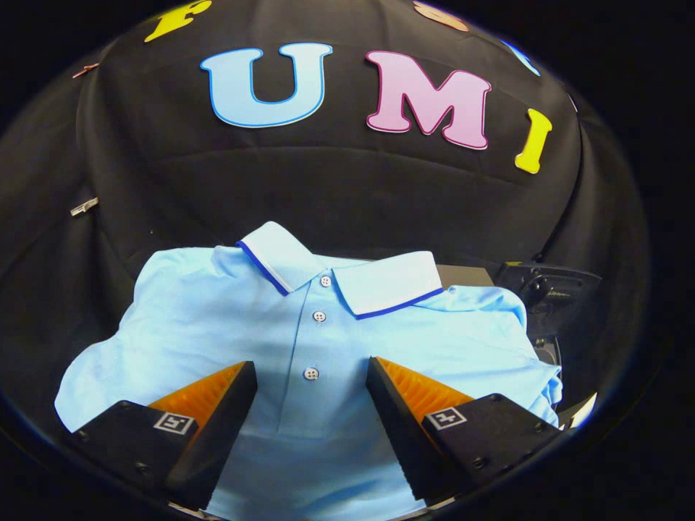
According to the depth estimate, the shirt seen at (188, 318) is 5.9 in from the camera.
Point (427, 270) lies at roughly 8.0 in from the camera.
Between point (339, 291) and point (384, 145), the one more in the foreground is point (339, 291).
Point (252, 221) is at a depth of 26.4 in.
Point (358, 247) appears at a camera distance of 31.0 in.
